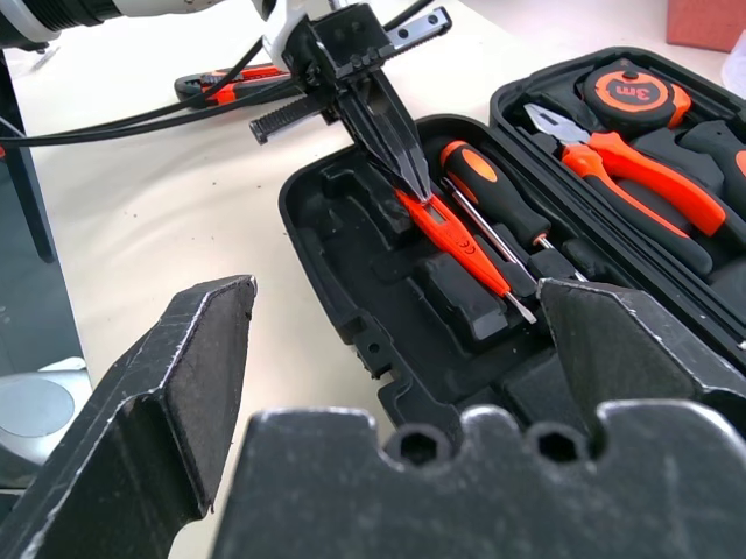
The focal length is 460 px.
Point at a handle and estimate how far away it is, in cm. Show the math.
Pixel: (470, 169)
Endpoints: (479, 208), (508, 178)
Span in pixels = sqrt((508 - 479)^2 + (208 - 178)^2) = 42 px
Actual span: about 2.4 cm
Depth = focal length * actual span / span in pixels = 460 * 2.4 / 42 = 26.3 cm
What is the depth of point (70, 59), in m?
0.400
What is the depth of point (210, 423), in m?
0.072
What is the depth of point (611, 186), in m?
0.251
